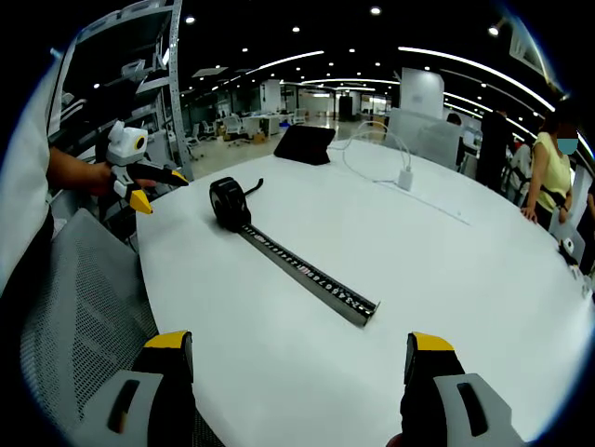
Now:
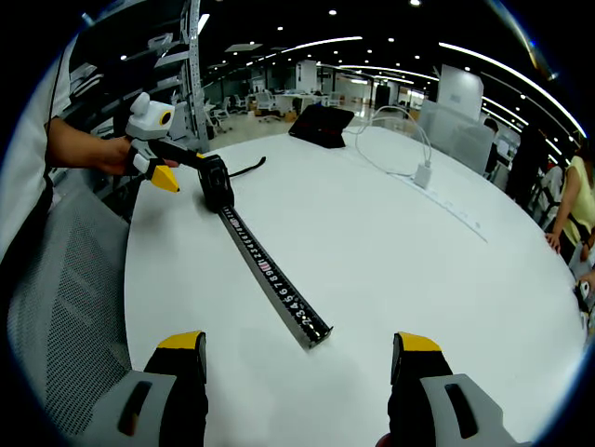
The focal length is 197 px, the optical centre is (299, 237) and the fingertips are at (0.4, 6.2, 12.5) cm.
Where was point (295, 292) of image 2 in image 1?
[338, 285]
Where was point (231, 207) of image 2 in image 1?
[249, 225]
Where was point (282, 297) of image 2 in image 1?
[329, 291]
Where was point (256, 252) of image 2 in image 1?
[291, 260]
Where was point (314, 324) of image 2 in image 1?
[363, 305]
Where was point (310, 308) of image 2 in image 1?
[356, 294]
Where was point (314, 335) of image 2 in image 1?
[365, 314]
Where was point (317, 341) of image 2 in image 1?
[369, 317]
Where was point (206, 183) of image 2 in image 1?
[225, 204]
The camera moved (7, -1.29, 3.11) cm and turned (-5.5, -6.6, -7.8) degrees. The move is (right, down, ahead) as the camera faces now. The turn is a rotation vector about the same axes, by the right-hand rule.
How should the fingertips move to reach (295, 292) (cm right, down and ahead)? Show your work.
Same point in image 1: (338, 285)
Lens distortion: small
Corrected for the turn = (338, 285) rotated by (5.5, 6.6, 7.8) degrees = (355, 273)
Shift in x = 355 − 295 = 60 px
Pixels from centre = 355 − 299 = 56 px
Depth = (focal length × move right − pixels from centre × move ahead) / shift = (197 × 7 − 56 × 3.11) / 60 = (1379 − 174.16) / 60 = 1204.84 / 60 = 20.1 cm
Right of the camera ≈ -0.5 cm
Down from the camera ≈ 5.8 cm
From the fingertips = (right, down, depth) − fingertips = (-0.5, 5.8, 20.1) − (0.4, 6.2, 12.5) = (-0.9, -0.4, 7.6) cm
Is that point where the fingertips would close? no
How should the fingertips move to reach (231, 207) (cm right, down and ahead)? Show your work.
Same point in image 1: (249, 225)
Lens distortion: too large to triangulate
Estimated depth ≈ 30.4 cm
Right of the camera ≈ -11.1 cm
Down from the camera ≈ -5.0 cm
From the fingertips = (right, down, depth) − fingertips = (-11.1, -5.0, 30.4) − (0.4, 6.2, 12.5) = (-11.5, -11.2, 17.9) cm
Is that point where the fingertips would close? no
